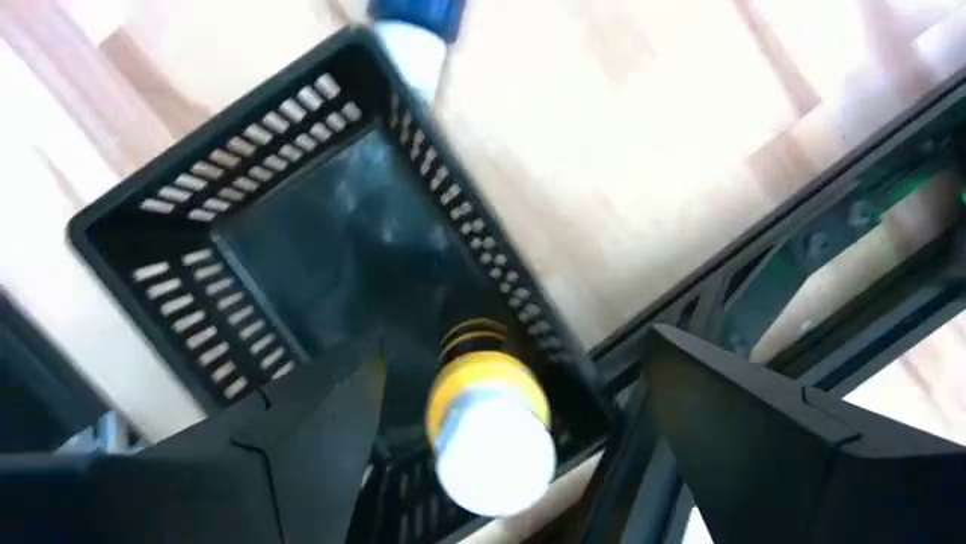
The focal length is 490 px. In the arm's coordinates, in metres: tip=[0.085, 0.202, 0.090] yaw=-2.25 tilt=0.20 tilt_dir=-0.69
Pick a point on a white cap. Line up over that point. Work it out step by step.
White cap: at (483, 420)
Spot straight below the gripper: (510, 291)
Gap right in the picture ~ -0.010 m
Gap up in the picture ~ -0.017 m
Picture right, in the arm's axes = (cos(yaw), sin(yaw)) = (cos(-2.25), sin(-2.25)) = (-0.628, -0.778)
Picture up, in the arm's axes = (-sin(yaw), cos(yaw)) = (0.778, -0.628)
Move = gap right * picture right + gap up * picture up = -0.010 * (-0.628, -0.778) + (-0.017) * (0.778, -0.628) = (-0.007, 0.018) m
New position = tip + move = (0.085, 0.202) + (-0.007, 0.018) = (0.078, 0.220) m
Distance to move = sqrt((-0.007)**2 + 0.018**2) = 0.019 m
Lined up before moving (within 0.02 m)? 0.019 < 0.02, so yes
